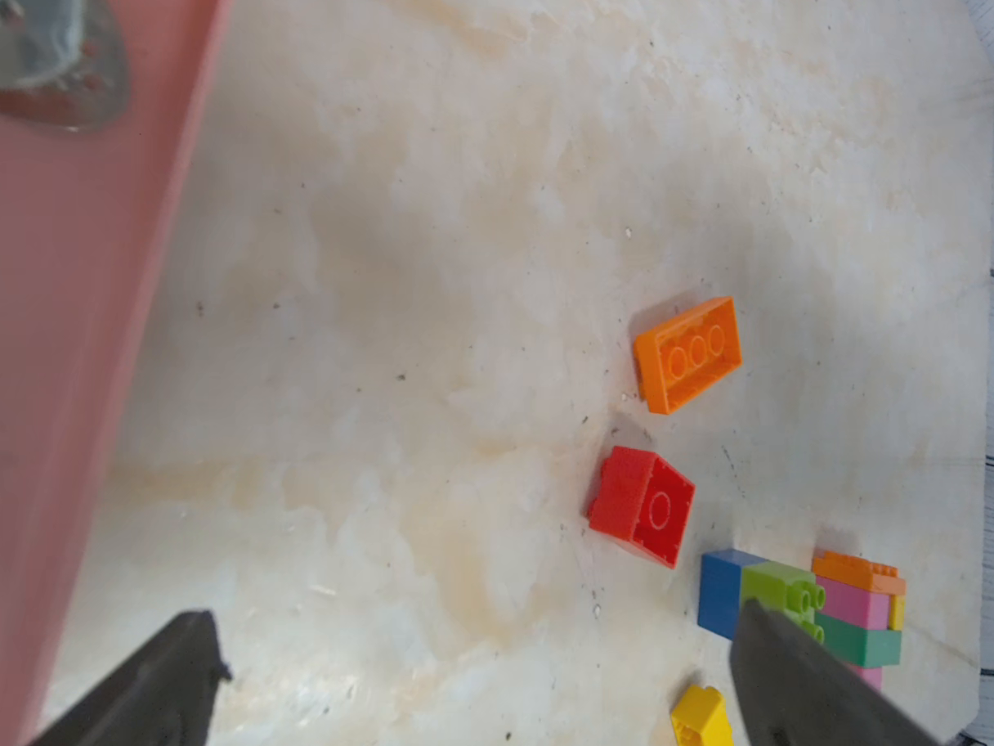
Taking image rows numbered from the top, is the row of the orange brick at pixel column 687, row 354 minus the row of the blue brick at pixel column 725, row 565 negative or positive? negative
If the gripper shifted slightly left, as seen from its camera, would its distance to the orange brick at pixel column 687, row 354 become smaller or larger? larger
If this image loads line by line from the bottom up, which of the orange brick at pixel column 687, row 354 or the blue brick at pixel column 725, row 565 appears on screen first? the blue brick
